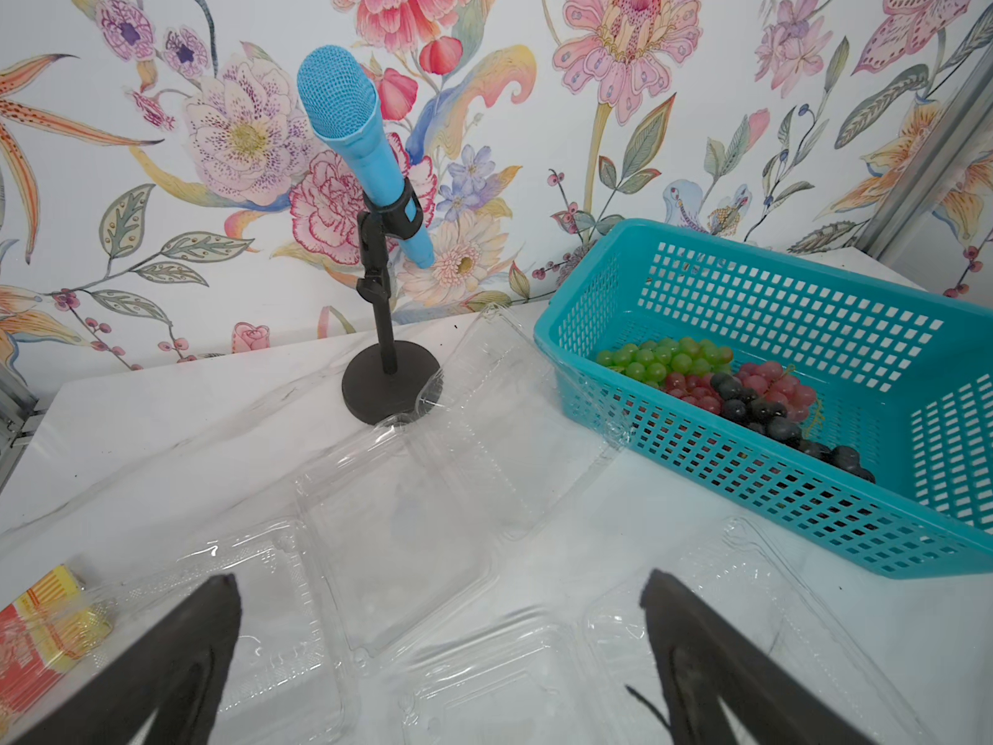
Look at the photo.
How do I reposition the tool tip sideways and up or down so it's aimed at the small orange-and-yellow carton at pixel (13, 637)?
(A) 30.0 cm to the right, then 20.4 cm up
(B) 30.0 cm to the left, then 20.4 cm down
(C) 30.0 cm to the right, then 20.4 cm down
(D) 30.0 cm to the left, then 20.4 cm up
(B) 30.0 cm to the left, then 20.4 cm down
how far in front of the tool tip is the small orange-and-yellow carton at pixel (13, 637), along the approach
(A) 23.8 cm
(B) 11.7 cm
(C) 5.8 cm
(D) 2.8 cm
(B) 11.7 cm
